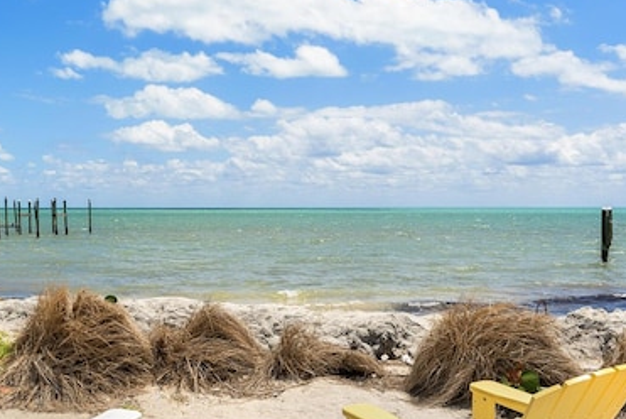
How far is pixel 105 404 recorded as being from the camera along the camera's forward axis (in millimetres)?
5041

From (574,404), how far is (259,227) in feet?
213

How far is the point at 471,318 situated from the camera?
5.69 metres

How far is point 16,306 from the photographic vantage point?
963cm

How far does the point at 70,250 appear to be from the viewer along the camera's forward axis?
31.8 m

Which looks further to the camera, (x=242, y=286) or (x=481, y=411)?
(x=242, y=286)

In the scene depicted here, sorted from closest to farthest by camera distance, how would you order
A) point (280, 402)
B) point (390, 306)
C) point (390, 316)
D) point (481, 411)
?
point (481, 411), point (280, 402), point (390, 316), point (390, 306)

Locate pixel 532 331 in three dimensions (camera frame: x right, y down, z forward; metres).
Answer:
(1.58, 0.89, 5.59)

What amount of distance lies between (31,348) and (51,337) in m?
0.19

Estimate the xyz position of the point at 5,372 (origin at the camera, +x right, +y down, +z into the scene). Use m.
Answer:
(-2.26, 1.20, 5.31)

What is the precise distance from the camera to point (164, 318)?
8.47m

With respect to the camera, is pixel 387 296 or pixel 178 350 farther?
pixel 387 296

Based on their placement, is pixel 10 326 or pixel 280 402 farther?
pixel 10 326

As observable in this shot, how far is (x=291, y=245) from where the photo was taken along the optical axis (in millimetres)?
37034

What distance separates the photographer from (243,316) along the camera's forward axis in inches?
346

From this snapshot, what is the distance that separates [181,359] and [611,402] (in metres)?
3.92

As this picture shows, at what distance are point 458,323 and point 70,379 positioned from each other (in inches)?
113

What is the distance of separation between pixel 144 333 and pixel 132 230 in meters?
51.0

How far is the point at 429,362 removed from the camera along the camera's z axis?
18.4 feet

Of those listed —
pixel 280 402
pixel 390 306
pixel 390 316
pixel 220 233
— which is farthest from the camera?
pixel 220 233

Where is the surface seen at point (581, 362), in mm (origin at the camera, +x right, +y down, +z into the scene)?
(2258, 1297, 6552)

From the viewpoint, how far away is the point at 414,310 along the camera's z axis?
45.7ft

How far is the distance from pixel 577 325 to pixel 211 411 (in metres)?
4.23
